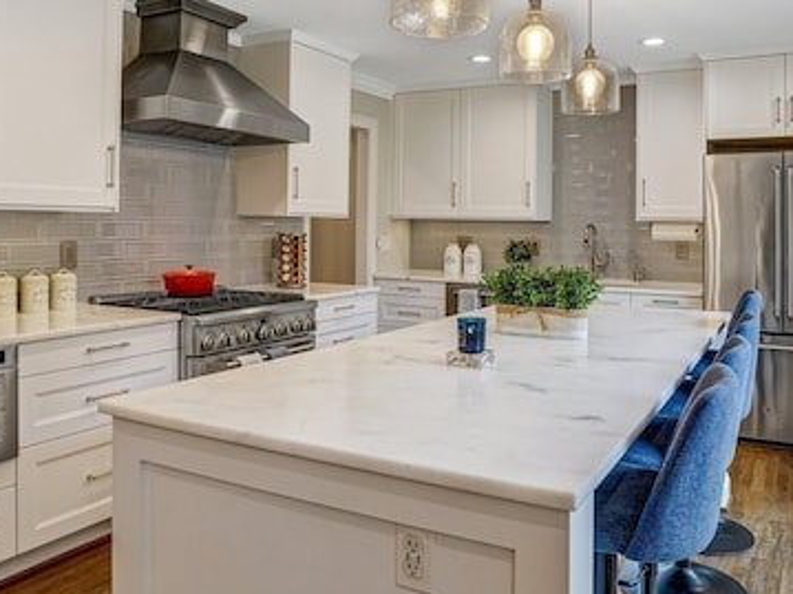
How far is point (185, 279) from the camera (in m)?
3.738
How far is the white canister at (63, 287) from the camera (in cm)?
325.0
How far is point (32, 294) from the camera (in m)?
3.182
